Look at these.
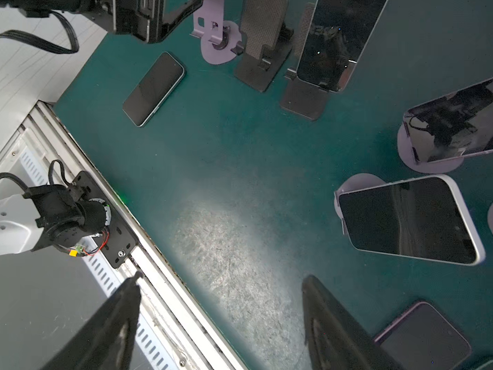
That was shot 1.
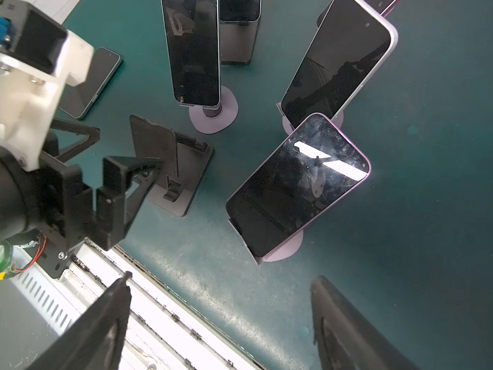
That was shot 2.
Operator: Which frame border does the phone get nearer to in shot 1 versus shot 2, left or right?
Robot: left
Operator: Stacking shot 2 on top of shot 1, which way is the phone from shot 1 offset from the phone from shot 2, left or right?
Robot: left
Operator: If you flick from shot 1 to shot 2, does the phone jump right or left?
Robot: right
